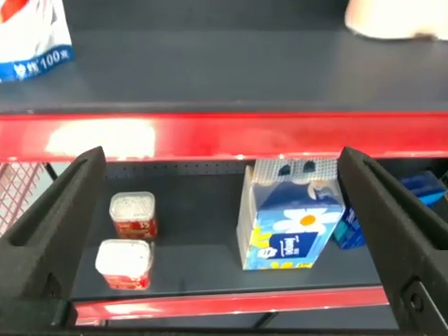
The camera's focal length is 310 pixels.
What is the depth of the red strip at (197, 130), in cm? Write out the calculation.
Actual size ≈ 3.8 cm
Opposite edges: (197, 114), (198, 160)
Apparent size = √((198 - 197)² + (160 - 114)²) = 46 px
Distance = focal length × actual size / apparent size = 310 × 3.8 / 46 = 25.6 cm
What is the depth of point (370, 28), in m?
0.34
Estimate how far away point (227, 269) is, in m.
0.60
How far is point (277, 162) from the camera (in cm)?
44.7
